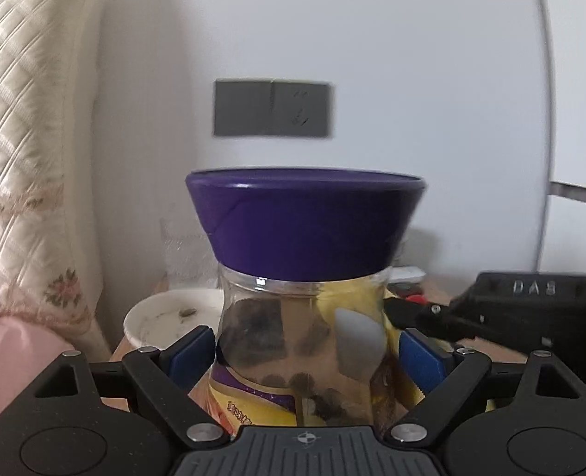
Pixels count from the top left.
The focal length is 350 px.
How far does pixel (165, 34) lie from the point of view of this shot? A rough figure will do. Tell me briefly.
Looks like 45 centimetres.
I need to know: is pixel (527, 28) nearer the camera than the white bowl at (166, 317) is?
Nope.
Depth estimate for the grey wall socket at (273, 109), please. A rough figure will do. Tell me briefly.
Depth: 49 centimetres.
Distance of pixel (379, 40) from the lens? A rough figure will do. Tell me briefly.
Depth: 48 centimetres.
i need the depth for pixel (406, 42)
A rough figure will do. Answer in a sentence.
The depth is 48 centimetres.
